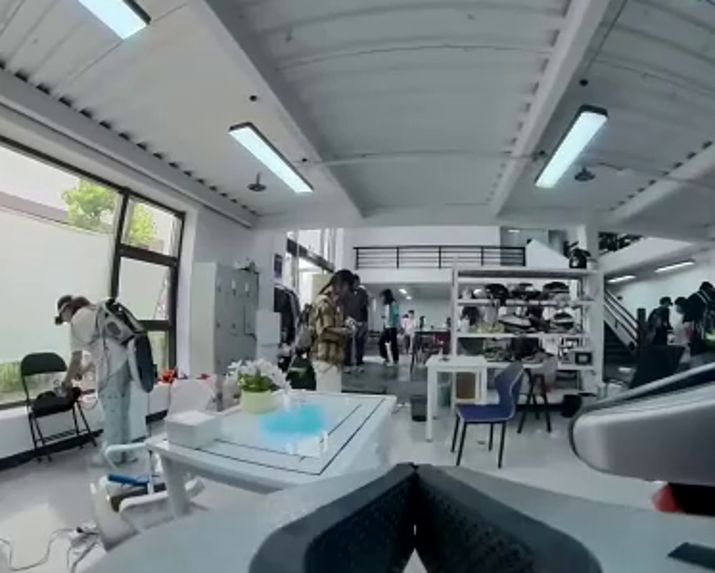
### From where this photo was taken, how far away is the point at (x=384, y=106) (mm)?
Somewhere near 2273 mm.

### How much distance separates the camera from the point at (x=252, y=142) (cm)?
Approximately 223.2 cm.

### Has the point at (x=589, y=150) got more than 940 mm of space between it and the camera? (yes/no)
yes

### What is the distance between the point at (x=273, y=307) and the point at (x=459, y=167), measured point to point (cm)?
Around 353.5 cm.

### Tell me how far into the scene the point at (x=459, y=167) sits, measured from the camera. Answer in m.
It's about 3.107 m away.

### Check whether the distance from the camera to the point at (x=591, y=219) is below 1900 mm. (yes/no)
no

